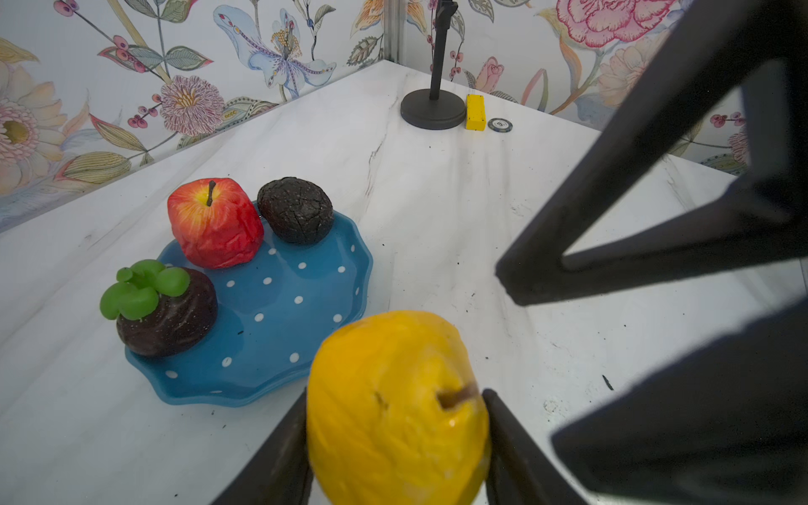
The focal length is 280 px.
Using the red apple as the anchor, say whether the yellow toy lemon is right or left of it in the image.
Answer: Right
in the photo, does the yellow toy lemon have to go down or up to get to the red apple?
Answer: Up
Which direction, right or left, takes the gripper farther from the shallow blue polka-dot fruit bowl at (x=279, y=306)?
Answer: Right
Which way, closer to the camera or farther from it, must the red apple be carried to arrive at the yellow toy lemon?
Answer: Closer
So to get the yellow toy lemon to the shallow blue polka-dot fruit bowl at (x=279, y=306), are we moving it closer to the camera or farther from the camera?
Answer: Farther
Vertically in the frame, which direction is the red apple from the shallow blue polka-dot fruit bowl at (x=279, y=306): down or up?
Answer: Up
